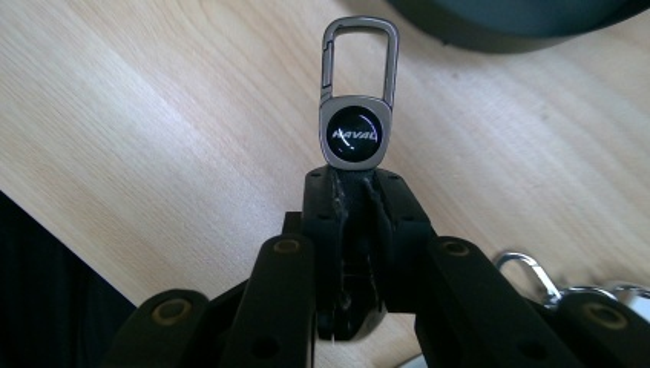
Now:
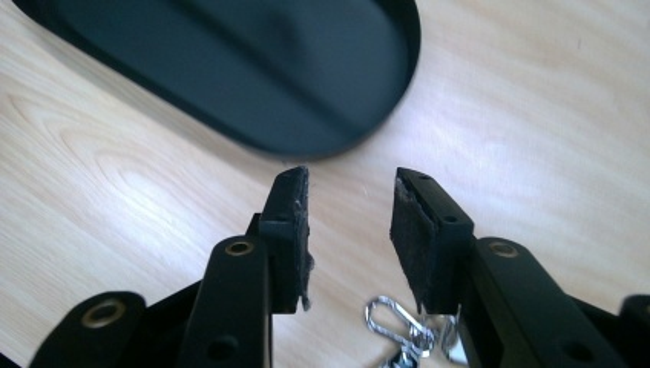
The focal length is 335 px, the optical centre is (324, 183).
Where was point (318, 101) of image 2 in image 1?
out of view
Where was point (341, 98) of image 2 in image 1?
out of view
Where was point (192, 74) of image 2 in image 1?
out of view
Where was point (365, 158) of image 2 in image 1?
[562, 58]
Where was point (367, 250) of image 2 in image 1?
[522, 187]
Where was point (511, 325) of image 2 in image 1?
on the gripper
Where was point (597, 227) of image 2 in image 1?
out of view
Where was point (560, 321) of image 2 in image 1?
on the gripper
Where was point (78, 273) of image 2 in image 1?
[132, 136]
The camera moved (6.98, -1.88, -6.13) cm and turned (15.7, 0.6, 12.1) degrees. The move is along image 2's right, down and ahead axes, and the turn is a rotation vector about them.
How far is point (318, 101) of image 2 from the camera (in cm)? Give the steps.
Same point in image 1: out of view, so can't triangulate
Estimated depth ~ 23.2 cm
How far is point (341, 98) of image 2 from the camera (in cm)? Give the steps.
Same point in image 1: out of view, so can't triangulate
Estimated depth ~ 23.2 cm
